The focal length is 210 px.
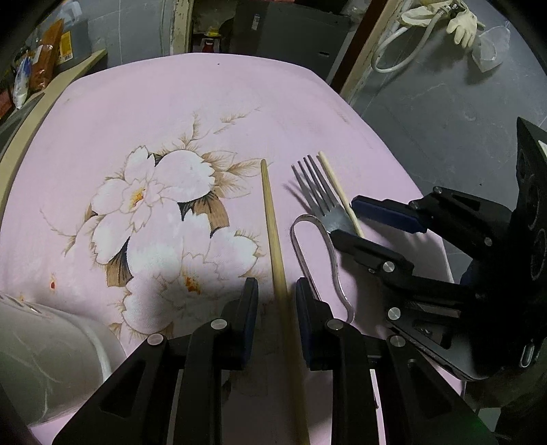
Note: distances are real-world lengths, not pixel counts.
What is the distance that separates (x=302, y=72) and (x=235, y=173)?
10.90 inches

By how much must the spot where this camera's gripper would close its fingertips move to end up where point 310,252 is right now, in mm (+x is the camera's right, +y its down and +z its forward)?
(25, -20, 10)

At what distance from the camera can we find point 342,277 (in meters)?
0.14

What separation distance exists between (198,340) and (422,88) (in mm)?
952

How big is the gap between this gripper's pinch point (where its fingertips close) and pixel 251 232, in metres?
0.04

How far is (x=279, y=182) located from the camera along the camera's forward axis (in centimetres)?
16.1

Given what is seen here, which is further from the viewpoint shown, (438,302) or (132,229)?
(132,229)

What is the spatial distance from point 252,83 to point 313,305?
263 mm

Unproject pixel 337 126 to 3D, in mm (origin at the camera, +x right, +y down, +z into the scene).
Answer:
(75, -124, 219)

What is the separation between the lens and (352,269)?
141 mm

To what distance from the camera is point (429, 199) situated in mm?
123

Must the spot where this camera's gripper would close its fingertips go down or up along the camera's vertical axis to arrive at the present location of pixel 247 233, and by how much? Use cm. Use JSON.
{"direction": "up", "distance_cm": 3.3}

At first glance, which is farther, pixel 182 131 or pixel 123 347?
pixel 182 131

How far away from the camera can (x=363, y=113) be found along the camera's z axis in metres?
0.84

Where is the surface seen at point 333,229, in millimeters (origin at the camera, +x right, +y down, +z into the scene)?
(43, -1, 152)

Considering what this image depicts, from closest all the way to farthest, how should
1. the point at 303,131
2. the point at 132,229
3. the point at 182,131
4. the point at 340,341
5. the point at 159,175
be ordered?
the point at 340,341 < the point at 132,229 < the point at 159,175 < the point at 182,131 < the point at 303,131

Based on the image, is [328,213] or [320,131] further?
[320,131]

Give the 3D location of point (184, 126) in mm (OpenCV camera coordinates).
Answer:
(-81, -94, 161)

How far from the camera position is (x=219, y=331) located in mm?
72

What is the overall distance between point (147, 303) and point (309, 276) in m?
0.10

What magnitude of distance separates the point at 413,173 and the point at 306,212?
2.606 ft

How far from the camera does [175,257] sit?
4.50 inches

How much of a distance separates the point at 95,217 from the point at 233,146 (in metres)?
0.12

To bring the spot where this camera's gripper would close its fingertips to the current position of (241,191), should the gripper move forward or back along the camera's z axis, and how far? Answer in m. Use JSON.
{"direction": "forward", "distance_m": 0.020}

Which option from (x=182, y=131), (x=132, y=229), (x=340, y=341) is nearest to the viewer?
(x=340, y=341)

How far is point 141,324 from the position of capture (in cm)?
9.2

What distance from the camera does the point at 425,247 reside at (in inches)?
6.71
